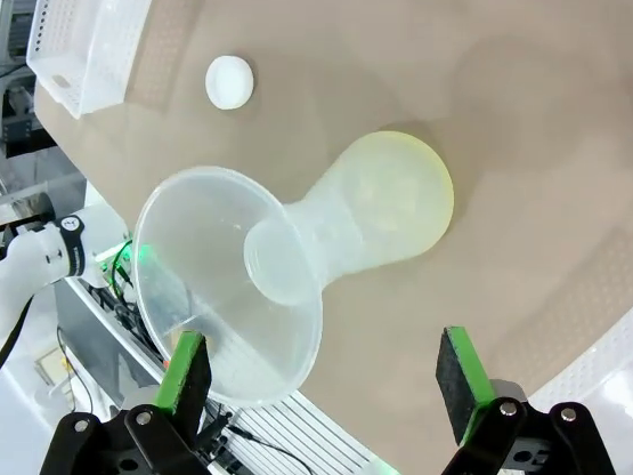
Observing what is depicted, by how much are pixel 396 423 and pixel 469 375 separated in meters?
0.350

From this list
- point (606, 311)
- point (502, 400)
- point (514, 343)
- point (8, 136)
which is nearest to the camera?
point (502, 400)

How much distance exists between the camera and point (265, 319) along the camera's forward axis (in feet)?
0.643

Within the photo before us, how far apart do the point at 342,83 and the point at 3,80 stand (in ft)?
5.030

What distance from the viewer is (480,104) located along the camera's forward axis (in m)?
0.281

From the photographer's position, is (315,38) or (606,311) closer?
(606,311)

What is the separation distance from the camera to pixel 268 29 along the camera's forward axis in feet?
1.152

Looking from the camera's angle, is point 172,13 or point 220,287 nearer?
point 220,287

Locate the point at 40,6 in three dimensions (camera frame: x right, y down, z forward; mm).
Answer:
(-399, -334, 435)

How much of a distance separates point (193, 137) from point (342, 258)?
0.994ft

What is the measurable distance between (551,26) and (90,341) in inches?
45.53

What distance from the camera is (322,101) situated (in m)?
0.348

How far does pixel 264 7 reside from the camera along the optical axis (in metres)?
0.346

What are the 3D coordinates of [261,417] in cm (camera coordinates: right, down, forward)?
(-10.7, 35.6, 76.1)

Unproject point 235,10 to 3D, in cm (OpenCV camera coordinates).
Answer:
(-8.0, -22.4, 36.2)

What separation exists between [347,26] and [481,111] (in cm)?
13.1

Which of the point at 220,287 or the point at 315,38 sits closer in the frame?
the point at 220,287

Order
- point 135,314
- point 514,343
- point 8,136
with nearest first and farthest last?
point 514,343 < point 135,314 < point 8,136

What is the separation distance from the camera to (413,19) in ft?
0.936

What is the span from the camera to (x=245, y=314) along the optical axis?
198 millimetres

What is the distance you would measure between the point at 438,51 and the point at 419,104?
45 millimetres

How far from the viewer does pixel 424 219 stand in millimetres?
294

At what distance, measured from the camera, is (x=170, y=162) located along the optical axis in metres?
0.474
